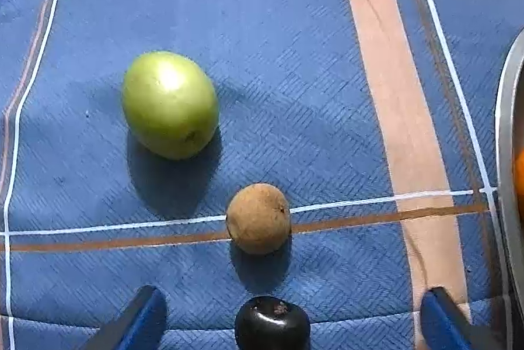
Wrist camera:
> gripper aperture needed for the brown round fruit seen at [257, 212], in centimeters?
Probably around 2.3 centimeters.
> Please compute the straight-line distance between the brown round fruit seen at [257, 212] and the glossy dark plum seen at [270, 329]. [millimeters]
Somewhere around 40 millimeters.
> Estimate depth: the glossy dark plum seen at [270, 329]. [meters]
0.114 meters.
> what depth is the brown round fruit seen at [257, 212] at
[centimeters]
Maybe 12.4 centimeters.
